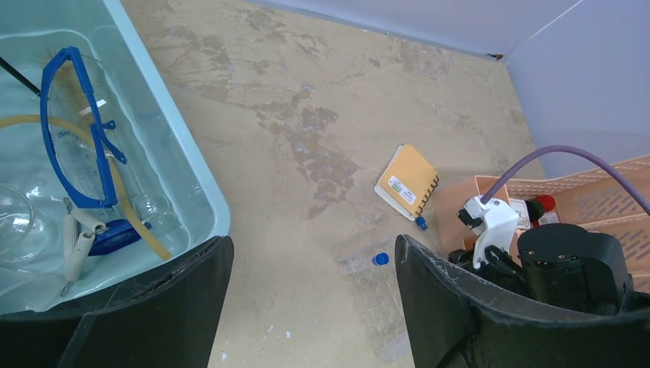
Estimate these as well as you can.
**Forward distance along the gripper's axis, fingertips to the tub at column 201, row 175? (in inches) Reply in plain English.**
Depth-wise, along the approach, the tub at column 201, row 175 lies in front of the fingers by 3.3 in.

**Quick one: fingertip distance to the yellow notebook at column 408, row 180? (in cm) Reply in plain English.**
Measured from the fingertips, the yellow notebook at column 408, row 180 is 38.5 cm away.

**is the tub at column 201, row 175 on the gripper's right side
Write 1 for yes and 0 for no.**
0

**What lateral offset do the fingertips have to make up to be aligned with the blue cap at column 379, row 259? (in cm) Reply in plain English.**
The side-to-side move that centers the gripper on the blue cap at column 379, row 259 is 7.6 cm right.

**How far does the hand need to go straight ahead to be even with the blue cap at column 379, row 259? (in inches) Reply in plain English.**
Ignoring sideways offset, the blue cap at column 379, row 259 is ahead of the fingertips along the gripper's pointing direction by 5.9 in.

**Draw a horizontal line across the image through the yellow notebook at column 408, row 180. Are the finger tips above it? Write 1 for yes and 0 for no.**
0.

